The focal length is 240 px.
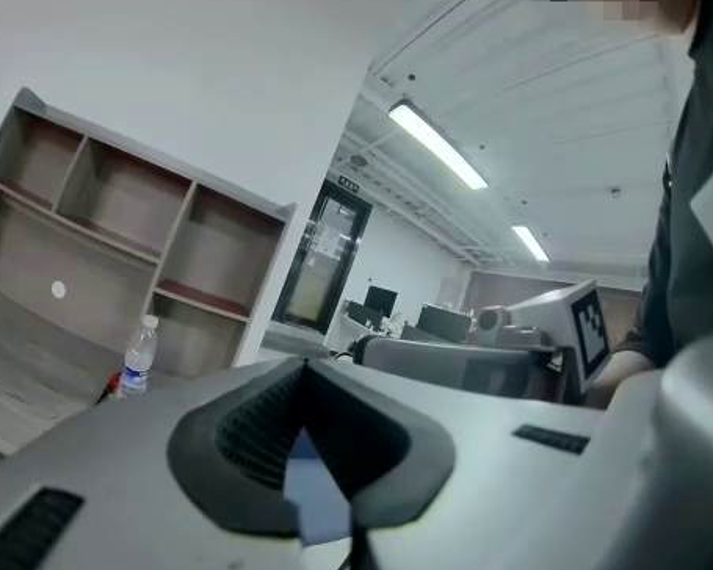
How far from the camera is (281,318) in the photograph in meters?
3.343

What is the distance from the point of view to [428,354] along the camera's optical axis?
135mm

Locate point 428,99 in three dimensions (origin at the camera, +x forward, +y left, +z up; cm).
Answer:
(161.0, -67.2, 148.5)

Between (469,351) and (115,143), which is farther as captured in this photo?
(115,143)

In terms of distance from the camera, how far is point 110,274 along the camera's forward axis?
411mm

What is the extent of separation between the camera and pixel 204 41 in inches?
15.52

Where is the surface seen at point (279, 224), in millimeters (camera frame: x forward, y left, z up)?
(575, 197, 156)

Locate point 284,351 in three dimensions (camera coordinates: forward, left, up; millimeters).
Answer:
(2982, 914, -896)

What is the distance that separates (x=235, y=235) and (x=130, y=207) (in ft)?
0.996

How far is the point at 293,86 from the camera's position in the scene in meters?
0.585

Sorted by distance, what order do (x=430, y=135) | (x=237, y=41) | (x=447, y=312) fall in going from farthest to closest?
(x=447, y=312) → (x=430, y=135) → (x=237, y=41)

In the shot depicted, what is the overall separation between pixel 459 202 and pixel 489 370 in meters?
3.470

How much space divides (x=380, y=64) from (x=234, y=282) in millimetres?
1922

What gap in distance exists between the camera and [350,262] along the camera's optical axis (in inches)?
146.39

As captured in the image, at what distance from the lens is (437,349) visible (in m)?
0.135

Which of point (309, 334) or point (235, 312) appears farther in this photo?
point (309, 334)

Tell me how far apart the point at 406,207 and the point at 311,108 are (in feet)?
10.991

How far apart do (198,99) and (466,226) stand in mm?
3792

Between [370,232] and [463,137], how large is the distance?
2.124 m

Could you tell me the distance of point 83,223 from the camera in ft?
1.015

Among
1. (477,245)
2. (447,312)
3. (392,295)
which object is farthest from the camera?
(477,245)

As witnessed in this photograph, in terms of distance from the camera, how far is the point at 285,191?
0.640m

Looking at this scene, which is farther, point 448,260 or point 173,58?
point 448,260
